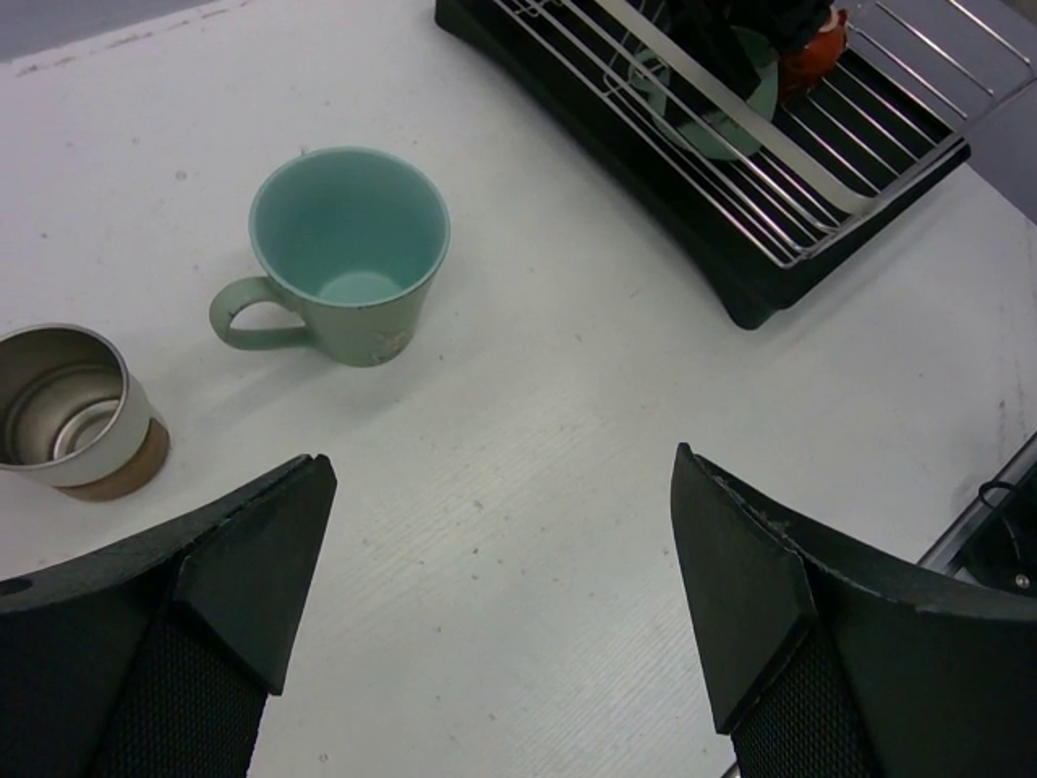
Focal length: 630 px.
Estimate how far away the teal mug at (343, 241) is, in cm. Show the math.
True span ~ 12.5 cm
Endpoints: (301, 346), (379, 152)
Span in the image = sqrt((379 - 301)**2 + (346 - 152)**2) = 209 px
Distance from the camera = focal length * true span / span in the image = 630 * 12.5 / 209 = 37.7 cm
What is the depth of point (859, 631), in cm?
7.5
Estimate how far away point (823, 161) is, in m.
0.512
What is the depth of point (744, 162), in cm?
47.6
